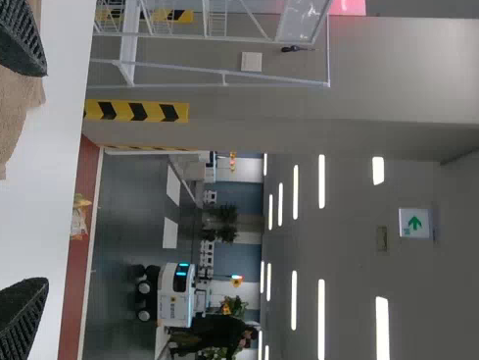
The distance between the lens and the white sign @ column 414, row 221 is 2.997 meters.
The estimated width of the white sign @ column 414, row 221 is 0.230 meters.
